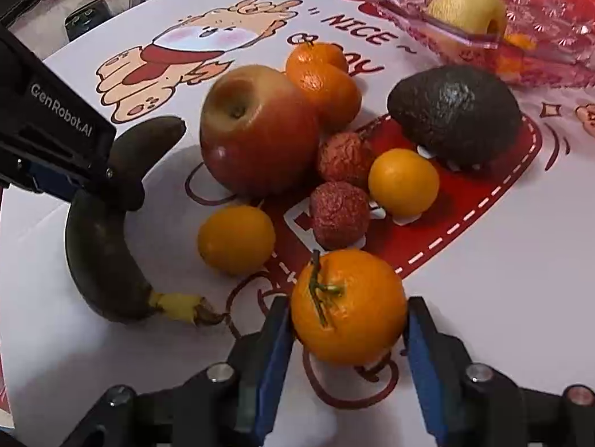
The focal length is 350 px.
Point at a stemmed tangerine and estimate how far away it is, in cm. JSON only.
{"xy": [347, 307], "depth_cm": 10.7}
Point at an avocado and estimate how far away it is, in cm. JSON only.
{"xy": [453, 115], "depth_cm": 16.6}
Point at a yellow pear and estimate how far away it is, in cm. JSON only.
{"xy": [468, 9], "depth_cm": 22.4}
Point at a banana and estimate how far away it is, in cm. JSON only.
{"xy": [106, 244], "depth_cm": 13.9}
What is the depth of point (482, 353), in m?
0.13
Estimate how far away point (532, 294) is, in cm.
14.8
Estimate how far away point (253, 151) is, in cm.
15.5
